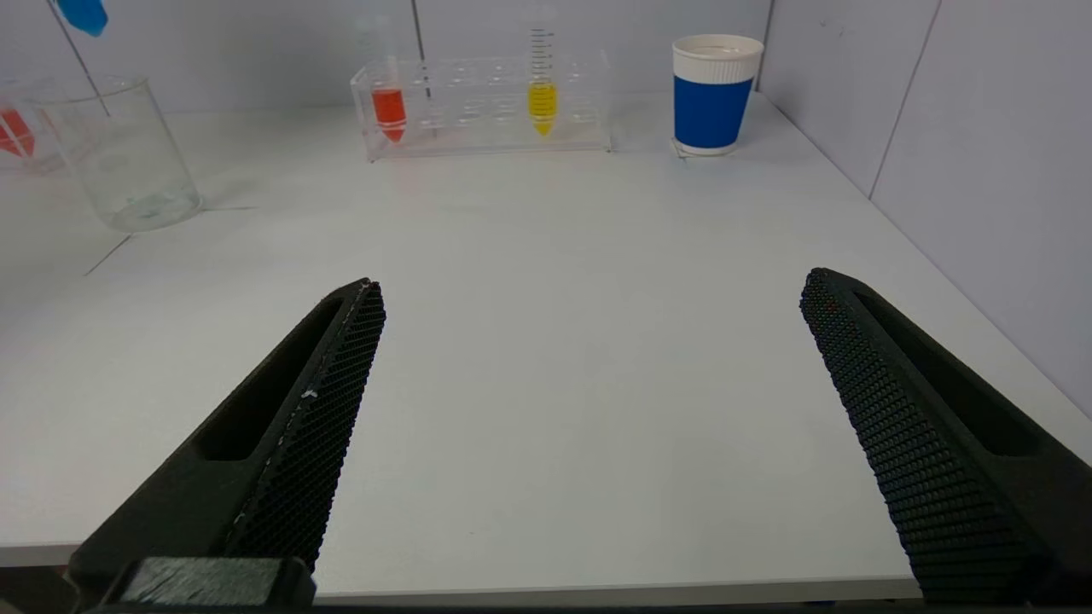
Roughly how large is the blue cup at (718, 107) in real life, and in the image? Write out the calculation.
True size ≈ 10.8 cm
Edges: (718, 35), (718, 154)
Apparent size = 154 - 35 = 119 px
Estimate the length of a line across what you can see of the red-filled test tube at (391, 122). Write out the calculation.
True size ≈ 4.9 cm
Edges: (385, 88), (395, 142)
Apparent size = sqrt((395 - 385)^2 + (142 - 88)^2) = 55 px
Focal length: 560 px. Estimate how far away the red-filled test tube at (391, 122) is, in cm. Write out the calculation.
Distance = focal length * true size / apparent size = 560 * 4.9 / 55 = 49.9 cm
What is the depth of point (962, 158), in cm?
34.1
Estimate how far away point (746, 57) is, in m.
0.46
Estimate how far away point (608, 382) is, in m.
0.29
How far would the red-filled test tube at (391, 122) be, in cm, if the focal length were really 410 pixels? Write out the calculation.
Distance = focal length * true size / apparent size = 410 * 4.9 / 55 = 36.5 cm
